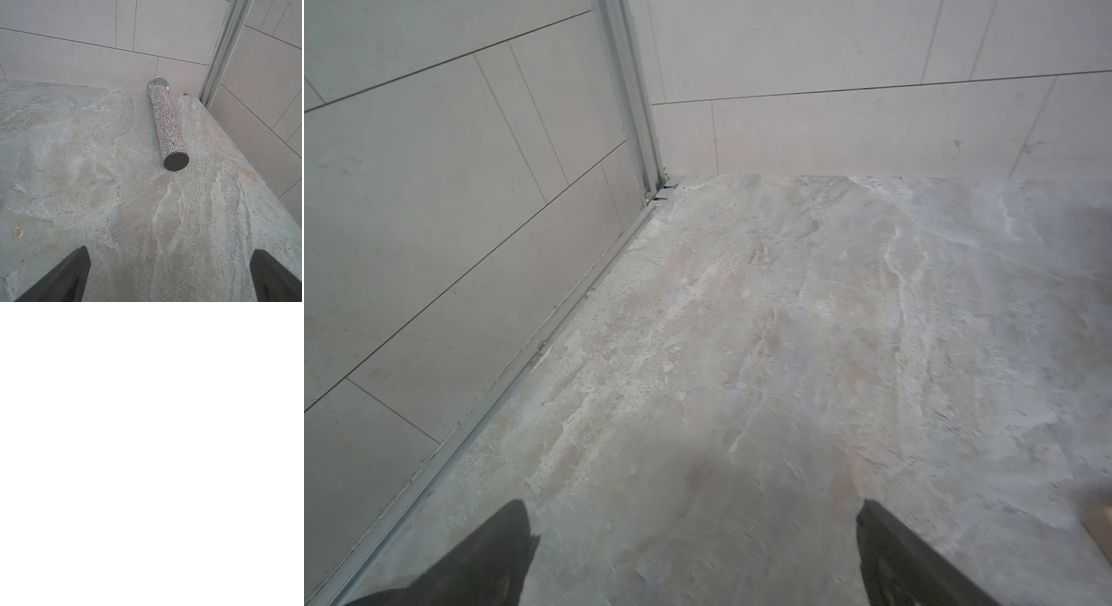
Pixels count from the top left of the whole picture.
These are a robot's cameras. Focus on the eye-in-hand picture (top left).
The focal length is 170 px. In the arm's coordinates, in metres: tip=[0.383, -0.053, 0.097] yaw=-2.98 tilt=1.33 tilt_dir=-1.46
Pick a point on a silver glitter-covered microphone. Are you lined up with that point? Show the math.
Silver glitter-covered microphone: pixel (170, 123)
Going straight down, the gripper lands at: (151, 295)
Offset right in the image ~ 0.006 m
Offset up in the image ~ 0.203 m
Image right, in the arm's axes = (cos(yaw), sin(yaw)) = (cos(-2.98), sin(-2.98)) = (-0.987, -0.161)
Image up, in the arm's axes = (-sin(yaw), cos(yaw)) = (0.161, -0.987)
Move = offset right * image right + offset up * image up = 0.006 * (-0.987, -0.161) + 0.203 * (0.161, -0.987) = (0.027, -0.201) m
Target = tip + move = (0.383, -0.053) + (0.027, -0.201) = (0.410, -0.254) m
Distance to move = sqrt(0.027**2 + (-0.201)**2) = 0.203 m
Lined up (within 0.02 m)? 0.203 >= 0.02, so no
